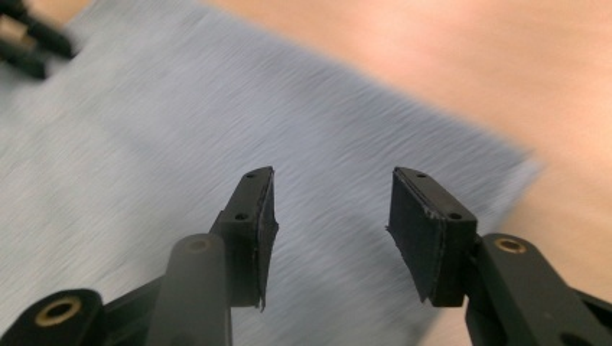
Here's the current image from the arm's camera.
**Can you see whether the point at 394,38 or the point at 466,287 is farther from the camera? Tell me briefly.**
The point at 394,38, I'd say.

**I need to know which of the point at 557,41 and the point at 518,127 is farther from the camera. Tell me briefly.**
Farther: the point at 557,41

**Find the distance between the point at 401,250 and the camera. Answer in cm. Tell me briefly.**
Approximately 9.4 cm.

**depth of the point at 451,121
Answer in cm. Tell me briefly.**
16.8 cm, roughly.

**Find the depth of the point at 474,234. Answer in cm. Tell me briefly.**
It's 7.0 cm away.

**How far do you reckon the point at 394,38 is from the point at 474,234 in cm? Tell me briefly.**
The distance is about 18.3 cm.

